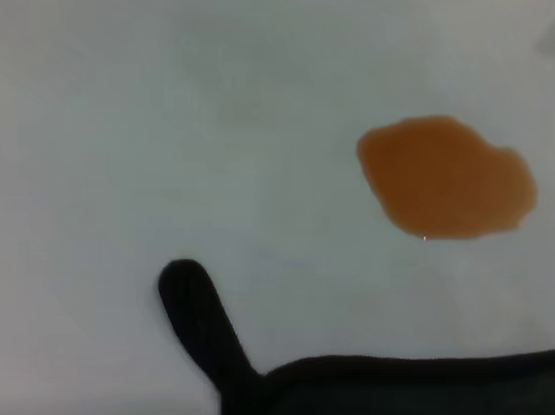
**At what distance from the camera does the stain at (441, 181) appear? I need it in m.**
~0.265 metres

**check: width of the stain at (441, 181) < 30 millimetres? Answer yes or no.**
no

